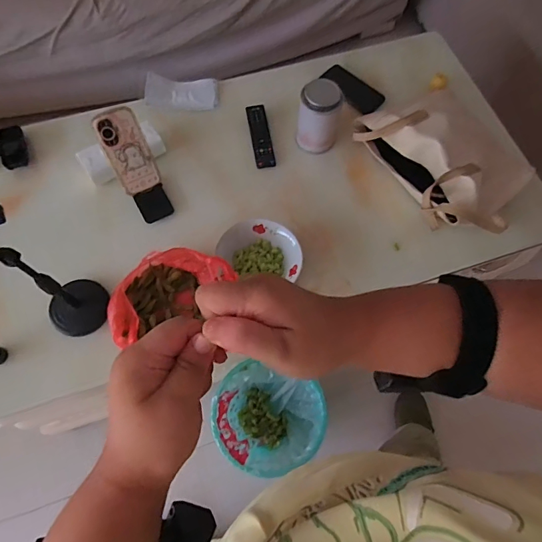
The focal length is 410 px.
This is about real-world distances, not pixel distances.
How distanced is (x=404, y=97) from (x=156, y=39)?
0.854 m

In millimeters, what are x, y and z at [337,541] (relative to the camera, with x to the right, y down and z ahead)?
(39, 159, 242)

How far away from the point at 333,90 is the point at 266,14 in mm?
746

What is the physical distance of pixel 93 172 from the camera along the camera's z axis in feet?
2.908

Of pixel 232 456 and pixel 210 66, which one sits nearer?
pixel 232 456

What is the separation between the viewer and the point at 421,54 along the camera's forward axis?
1.029 m

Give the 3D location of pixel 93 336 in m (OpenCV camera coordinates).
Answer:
(-0.431, 0.159, 1.001)

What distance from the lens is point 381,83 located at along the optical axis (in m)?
1.013

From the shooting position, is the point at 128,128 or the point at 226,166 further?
the point at 226,166

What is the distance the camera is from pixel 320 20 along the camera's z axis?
1444 mm

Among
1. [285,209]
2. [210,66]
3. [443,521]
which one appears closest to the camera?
[443,521]

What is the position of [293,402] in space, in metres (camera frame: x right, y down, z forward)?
(0.056, 0.331, 1.035)

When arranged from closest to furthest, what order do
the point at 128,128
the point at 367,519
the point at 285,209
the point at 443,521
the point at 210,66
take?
the point at 443,521
the point at 367,519
the point at 128,128
the point at 285,209
the point at 210,66

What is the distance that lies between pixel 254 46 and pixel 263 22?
0.081 m

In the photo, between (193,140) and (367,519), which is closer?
(367,519)

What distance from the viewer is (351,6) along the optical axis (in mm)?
1446

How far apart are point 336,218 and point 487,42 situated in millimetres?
1150

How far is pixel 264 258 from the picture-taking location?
83.3cm

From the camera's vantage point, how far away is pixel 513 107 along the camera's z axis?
1.522 metres

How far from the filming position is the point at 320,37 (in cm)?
148.8

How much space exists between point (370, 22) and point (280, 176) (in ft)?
3.137

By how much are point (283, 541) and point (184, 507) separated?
0.083 metres

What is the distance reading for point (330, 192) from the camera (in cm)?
92.6
